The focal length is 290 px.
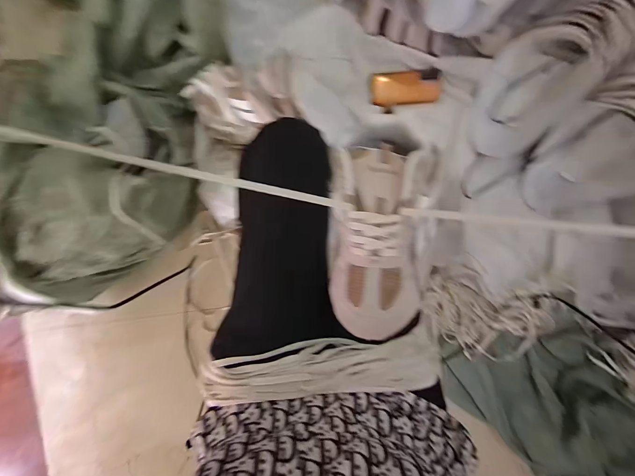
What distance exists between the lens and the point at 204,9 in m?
0.600

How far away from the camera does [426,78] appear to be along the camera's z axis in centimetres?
70.3

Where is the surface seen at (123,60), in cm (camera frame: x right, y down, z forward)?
(-38.6, -35.4, 57.9)

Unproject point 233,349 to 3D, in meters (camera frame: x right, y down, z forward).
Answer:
(-0.101, 0.134, 0.350)

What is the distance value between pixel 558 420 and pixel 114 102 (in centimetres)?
117.9

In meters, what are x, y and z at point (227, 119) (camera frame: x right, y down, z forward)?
(-0.180, -0.236, 0.581)

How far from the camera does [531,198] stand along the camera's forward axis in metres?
0.703

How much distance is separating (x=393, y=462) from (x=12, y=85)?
886mm

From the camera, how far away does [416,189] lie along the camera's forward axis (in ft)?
1.082

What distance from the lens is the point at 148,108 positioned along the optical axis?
599 millimetres

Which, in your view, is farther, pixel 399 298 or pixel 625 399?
pixel 625 399

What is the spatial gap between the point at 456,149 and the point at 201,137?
60.0 cm

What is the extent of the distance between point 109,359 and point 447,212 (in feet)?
3.064

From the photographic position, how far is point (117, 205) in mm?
509

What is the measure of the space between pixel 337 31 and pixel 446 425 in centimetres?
78.0

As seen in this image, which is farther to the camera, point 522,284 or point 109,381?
point 109,381

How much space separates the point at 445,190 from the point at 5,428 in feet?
4.414

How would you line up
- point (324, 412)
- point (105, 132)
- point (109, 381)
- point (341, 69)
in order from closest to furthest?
point (324, 412) < point (105, 132) < point (341, 69) < point (109, 381)

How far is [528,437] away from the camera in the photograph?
68.3 cm

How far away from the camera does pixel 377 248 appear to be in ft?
1.110

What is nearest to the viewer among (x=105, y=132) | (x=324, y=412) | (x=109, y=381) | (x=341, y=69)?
(x=324, y=412)

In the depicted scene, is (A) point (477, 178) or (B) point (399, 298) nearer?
(B) point (399, 298)

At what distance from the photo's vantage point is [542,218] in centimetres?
70.3
